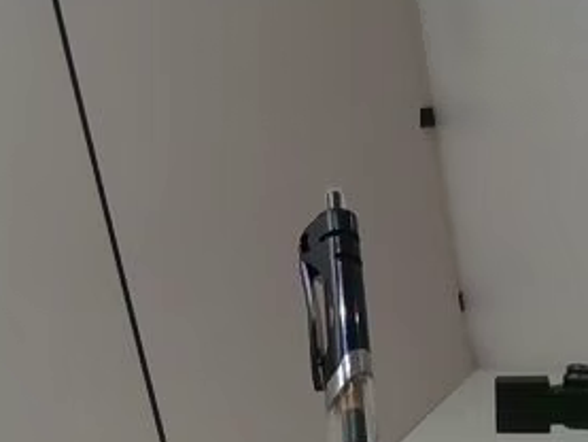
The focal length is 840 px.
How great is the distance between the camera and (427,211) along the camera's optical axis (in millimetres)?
783

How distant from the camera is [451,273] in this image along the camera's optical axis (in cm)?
81.2

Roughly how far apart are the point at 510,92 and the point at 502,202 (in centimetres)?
10.2

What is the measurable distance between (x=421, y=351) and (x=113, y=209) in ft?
1.230

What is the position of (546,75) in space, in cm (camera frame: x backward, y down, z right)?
(-71.1, -12.5, 21.7)

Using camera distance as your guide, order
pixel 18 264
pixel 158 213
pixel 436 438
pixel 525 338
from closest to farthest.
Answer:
1. pixel 18 264
2. pixel 158 213
3. pixel 436 438
4. pixel 525 338

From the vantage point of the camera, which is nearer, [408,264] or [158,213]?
[158,213]

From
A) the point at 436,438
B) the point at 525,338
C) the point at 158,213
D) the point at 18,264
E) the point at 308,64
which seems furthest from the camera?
the point at 525,338

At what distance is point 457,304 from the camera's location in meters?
0.821

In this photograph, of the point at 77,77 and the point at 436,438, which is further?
the point at 436,438

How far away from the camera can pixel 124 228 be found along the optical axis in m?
0.480

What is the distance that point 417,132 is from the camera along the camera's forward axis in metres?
0.773

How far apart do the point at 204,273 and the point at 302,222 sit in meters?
0.114

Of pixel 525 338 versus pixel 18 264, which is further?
pixel 525 338

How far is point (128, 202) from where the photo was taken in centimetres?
48.4

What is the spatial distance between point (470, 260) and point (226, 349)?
0.340m

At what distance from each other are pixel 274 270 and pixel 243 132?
3.89 inches

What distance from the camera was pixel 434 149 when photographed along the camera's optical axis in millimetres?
799

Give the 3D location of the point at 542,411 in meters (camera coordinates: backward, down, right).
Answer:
(-0.284, 0.066, 0.086)

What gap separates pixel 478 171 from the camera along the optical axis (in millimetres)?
775

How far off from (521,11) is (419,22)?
0.107 m

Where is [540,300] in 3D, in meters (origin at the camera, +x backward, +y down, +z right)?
(-0.768, 0.074, 0.229)

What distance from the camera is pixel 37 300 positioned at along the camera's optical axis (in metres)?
0.429
